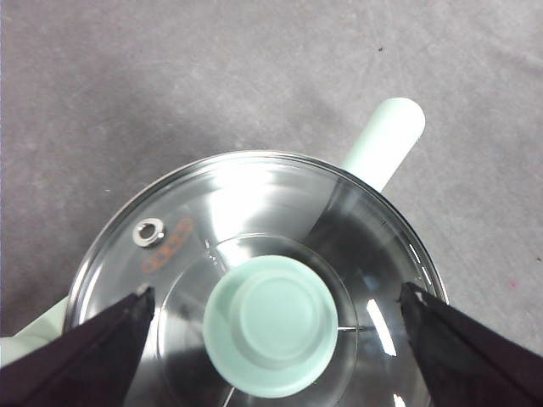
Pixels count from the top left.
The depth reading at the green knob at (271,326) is 4.7 in.
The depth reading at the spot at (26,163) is 12.7 in.
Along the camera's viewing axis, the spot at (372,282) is 7.1 in out.
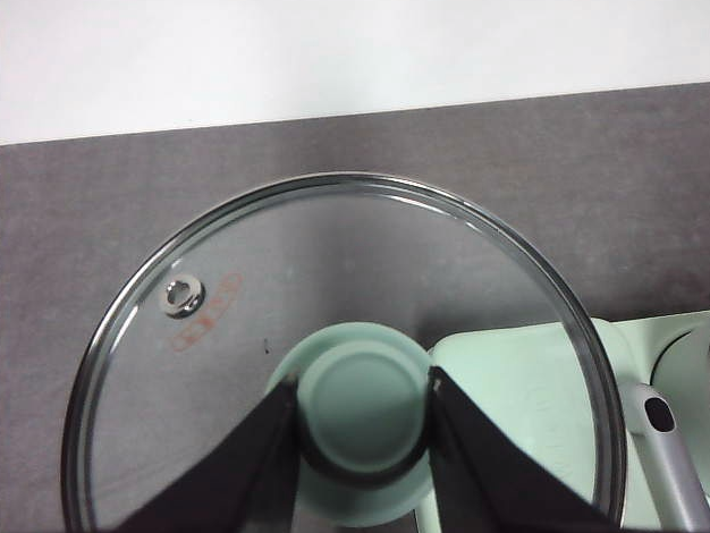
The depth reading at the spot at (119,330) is 6.1 in.
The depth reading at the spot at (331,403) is 4.2 in.
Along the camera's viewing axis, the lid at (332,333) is 4.8 in out.
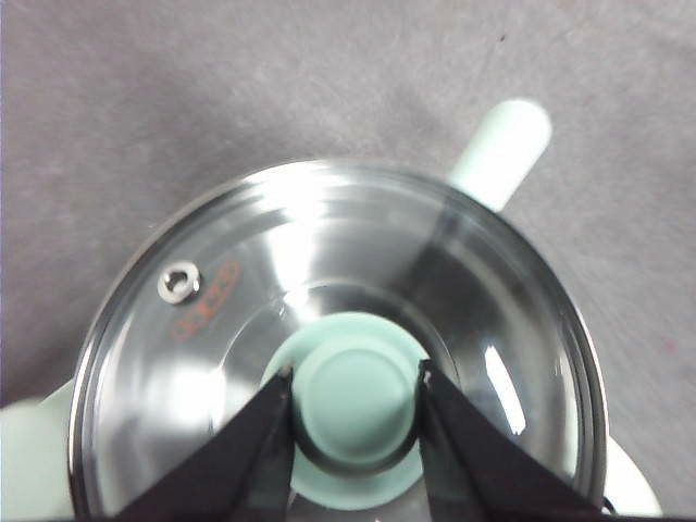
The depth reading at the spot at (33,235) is 12.7 in.
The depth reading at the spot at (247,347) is 6.8 in.
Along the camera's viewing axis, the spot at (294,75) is 14.7 in out.
